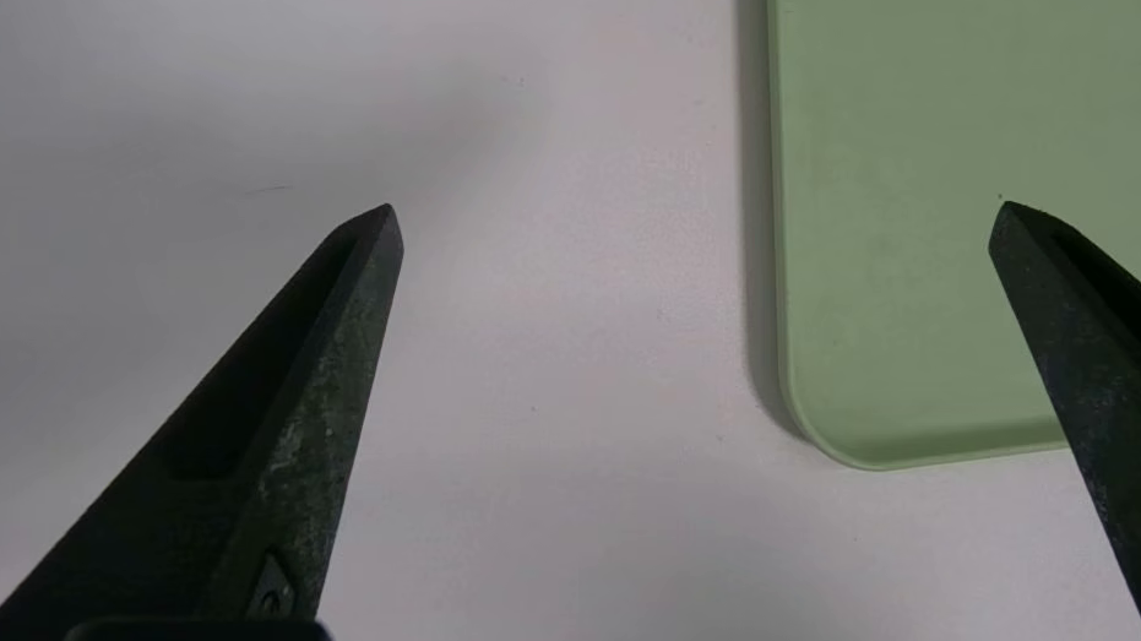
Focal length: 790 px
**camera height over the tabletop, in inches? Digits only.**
9.3

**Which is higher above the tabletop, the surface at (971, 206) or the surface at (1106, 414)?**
surface at (1106, 414)

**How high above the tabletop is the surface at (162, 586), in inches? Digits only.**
6.5

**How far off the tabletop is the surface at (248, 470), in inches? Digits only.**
6.1

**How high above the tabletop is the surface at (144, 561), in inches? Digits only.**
6.4

